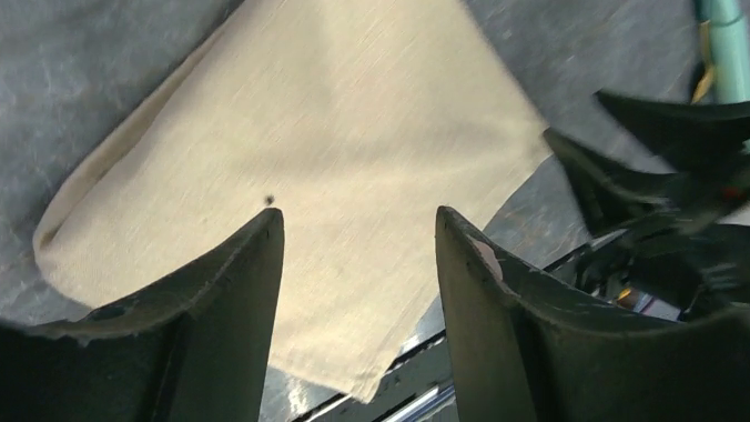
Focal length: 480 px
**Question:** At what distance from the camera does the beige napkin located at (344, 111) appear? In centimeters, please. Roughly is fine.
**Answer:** Depth: 28 centimeters.

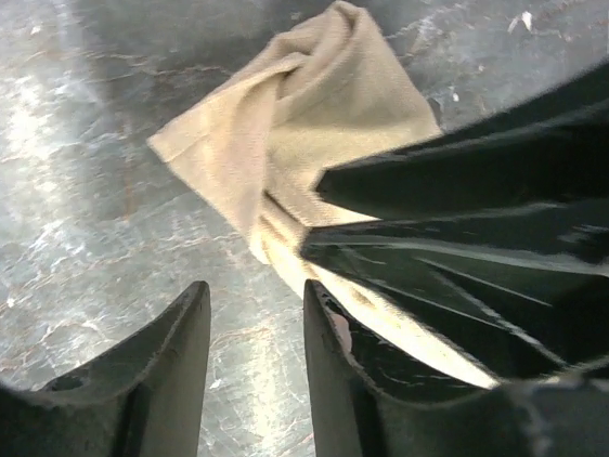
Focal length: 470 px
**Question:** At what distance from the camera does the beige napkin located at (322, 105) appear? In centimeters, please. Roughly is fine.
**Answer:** Depth: 17 centimeters.

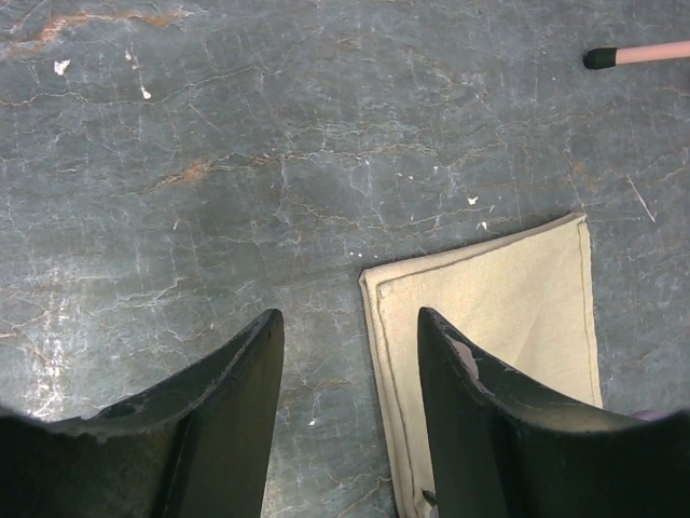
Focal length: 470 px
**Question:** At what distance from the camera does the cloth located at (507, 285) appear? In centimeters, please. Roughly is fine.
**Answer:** Depth: 42 centimeters.

